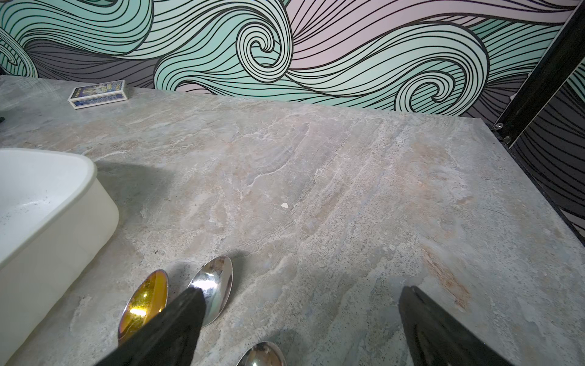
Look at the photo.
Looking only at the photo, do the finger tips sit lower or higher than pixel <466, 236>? In the photo, the finger tips appear lower than pixel <466, 236>.
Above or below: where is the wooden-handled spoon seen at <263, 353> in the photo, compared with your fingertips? The wooden-handled spoon seen at <263, 353> appears below the fingertips in the photo.
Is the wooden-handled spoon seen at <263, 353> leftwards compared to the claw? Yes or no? yes
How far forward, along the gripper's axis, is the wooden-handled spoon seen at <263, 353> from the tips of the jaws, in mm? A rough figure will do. Close to 14 mm.
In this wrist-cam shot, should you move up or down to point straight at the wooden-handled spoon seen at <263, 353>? Needs to go down.
